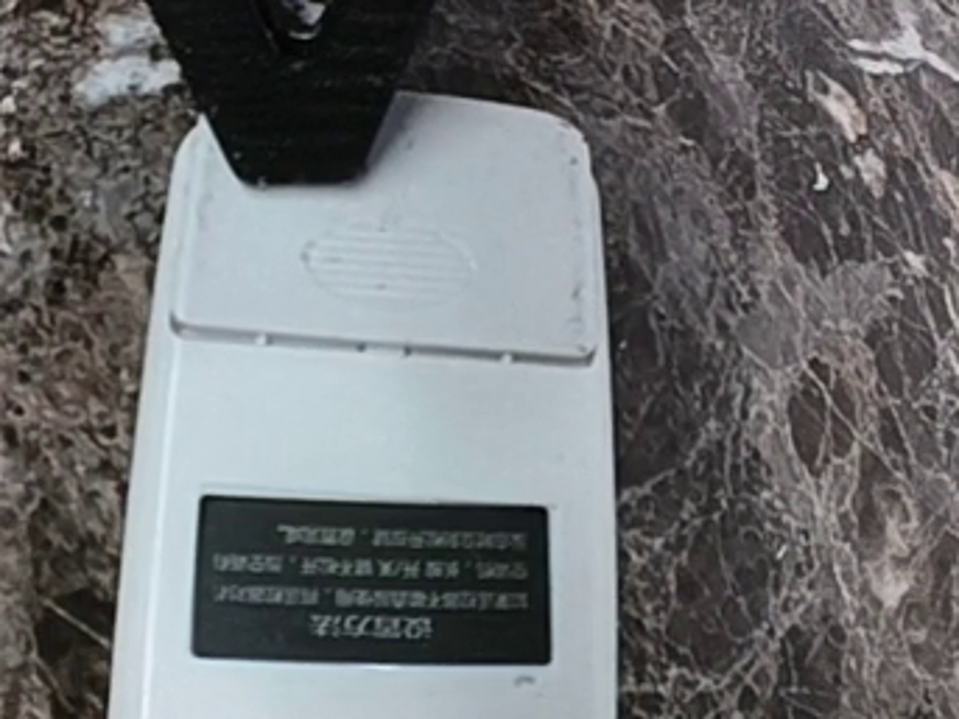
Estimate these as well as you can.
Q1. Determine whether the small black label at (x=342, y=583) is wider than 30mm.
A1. no

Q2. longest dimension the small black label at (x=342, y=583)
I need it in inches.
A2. 1.4in

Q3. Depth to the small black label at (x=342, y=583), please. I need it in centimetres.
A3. 9.6cm

